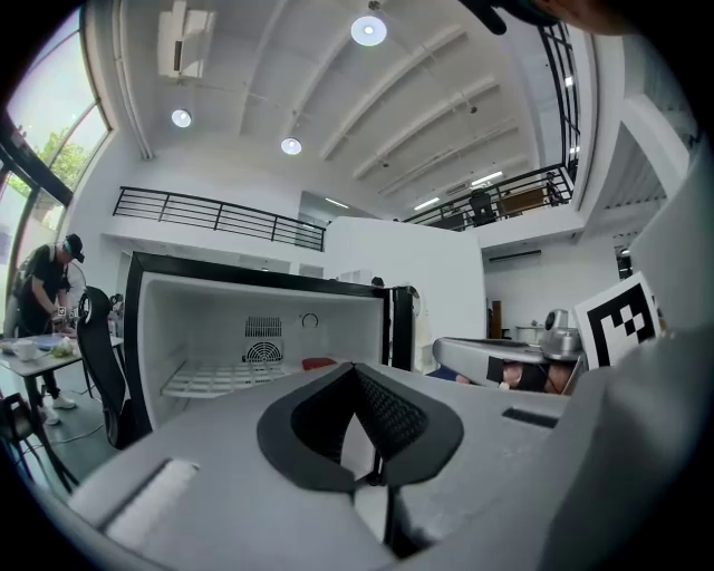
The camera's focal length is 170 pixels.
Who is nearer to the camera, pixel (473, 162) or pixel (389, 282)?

pixel (389, 282)

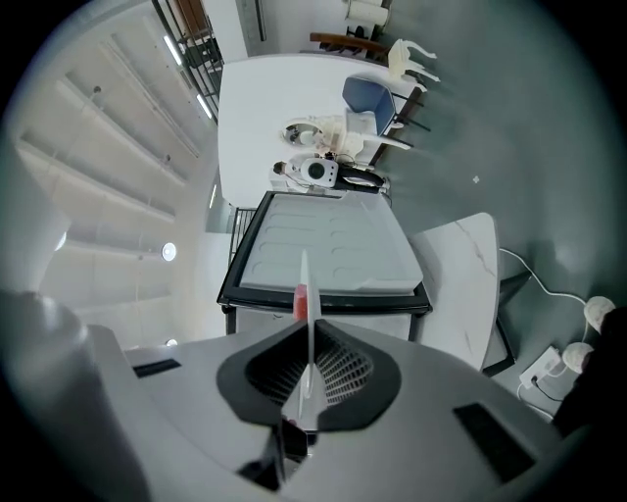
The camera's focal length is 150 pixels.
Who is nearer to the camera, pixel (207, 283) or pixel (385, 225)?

pixel (385, 225)

